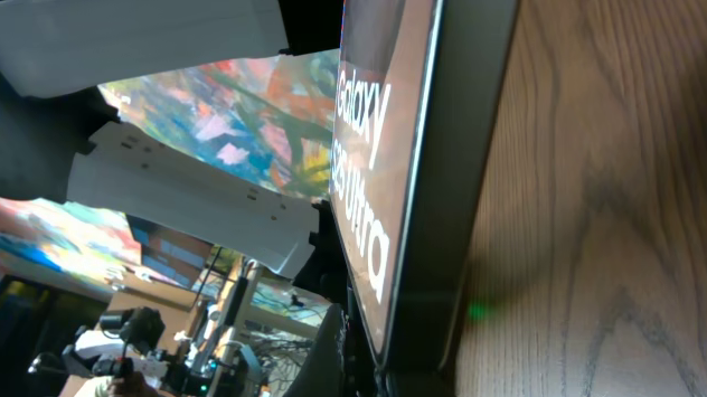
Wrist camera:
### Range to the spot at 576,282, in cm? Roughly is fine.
27 cm

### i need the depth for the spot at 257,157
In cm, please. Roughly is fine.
129 cm

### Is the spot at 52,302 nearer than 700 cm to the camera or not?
Yes

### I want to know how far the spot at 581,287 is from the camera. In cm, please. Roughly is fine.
27 cm

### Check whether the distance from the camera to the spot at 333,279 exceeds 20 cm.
Yes

